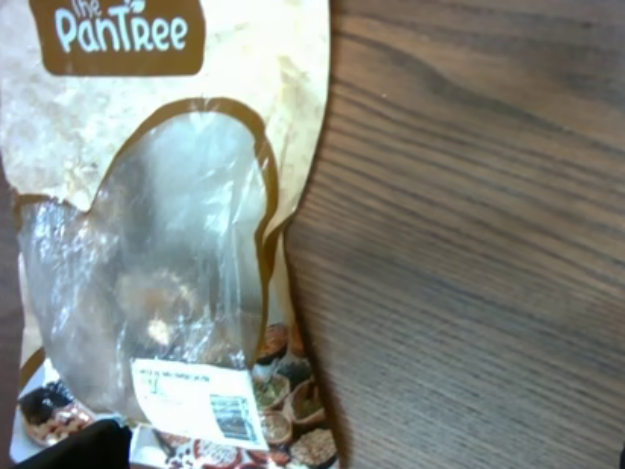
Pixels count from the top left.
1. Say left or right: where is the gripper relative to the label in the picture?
Right
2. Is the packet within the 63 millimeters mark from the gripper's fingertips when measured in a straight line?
No
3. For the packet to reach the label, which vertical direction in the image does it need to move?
Down
